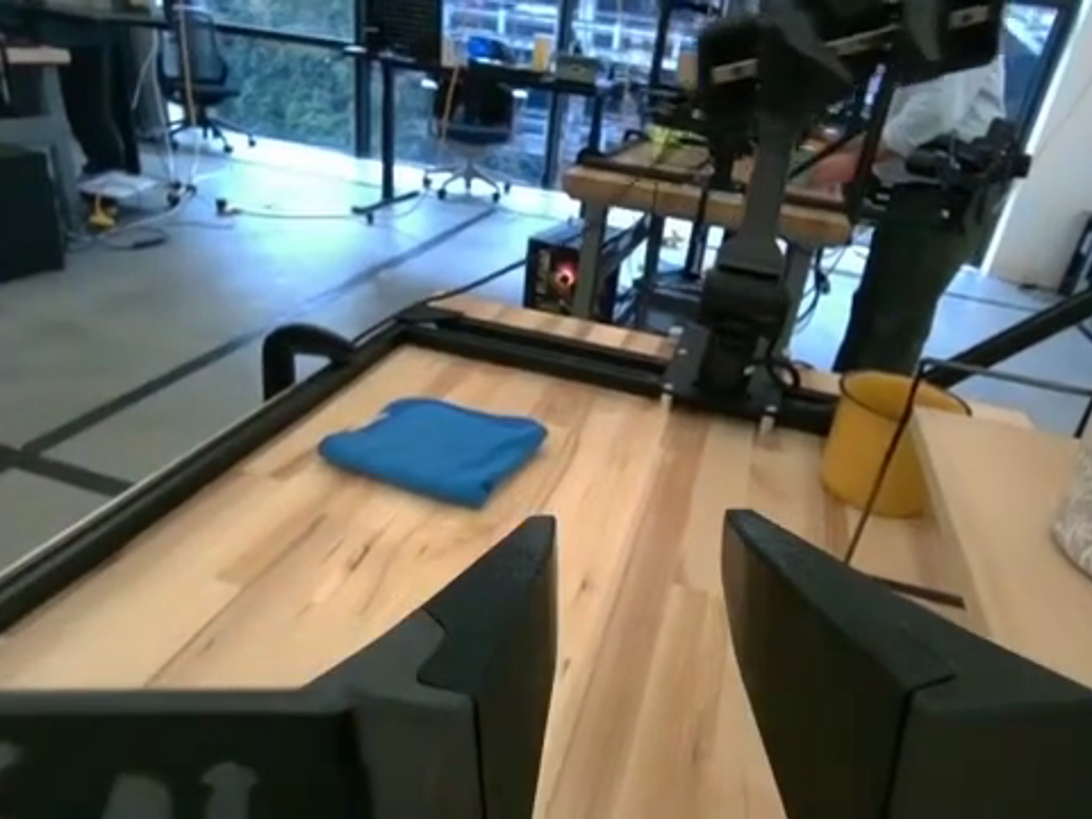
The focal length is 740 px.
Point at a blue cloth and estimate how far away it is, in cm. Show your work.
Position in the image: (442, 451)
Edge pixels: (347, 432), (519, 466)
Apparent size = sqrt((519 - 347)^2 + (466 - 432)^2) = 175 px
Actual size ≈ 15.0 cm
Distance = focal length * actual size / apparent size = 740 * 15.0 / 175 = 63.4 cm
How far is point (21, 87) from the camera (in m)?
2.967
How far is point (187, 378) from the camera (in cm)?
241.0
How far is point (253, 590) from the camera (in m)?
0.473
